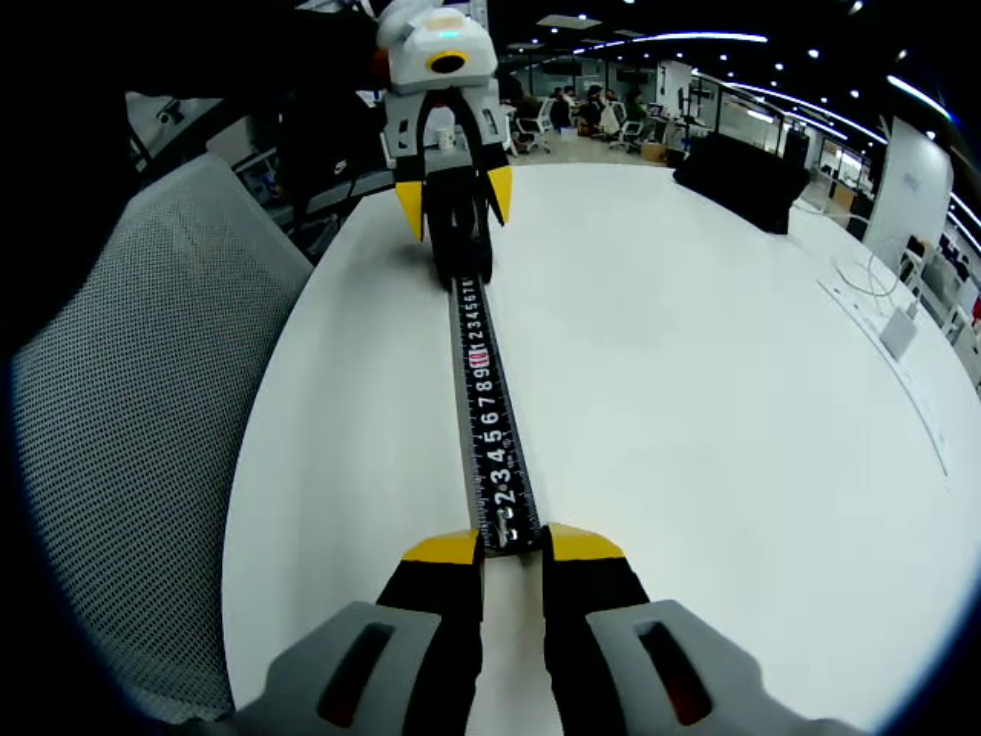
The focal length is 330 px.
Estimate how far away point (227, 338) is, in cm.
20.2
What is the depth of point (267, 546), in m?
0.120
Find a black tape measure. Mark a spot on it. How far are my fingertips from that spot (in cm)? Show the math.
Where the fingertips would meet: at (513, 525), depth ≈ 12.5 cm
Black tape measure: at (509, 525), depth ≈ 11.9 cm
Forward = object depth − fingertip depth = 11.9 − 12.5 = -0.6 cm
Right of the fingertips ≈ -0.2 cm
Down from the fingertips ≈ -0.3 cm
Distance = √(forward² + right² + down²) = √((-0.6)² + (-0.2)² + (-0.3)²) = 0.7 cm
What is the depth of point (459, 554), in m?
0.081
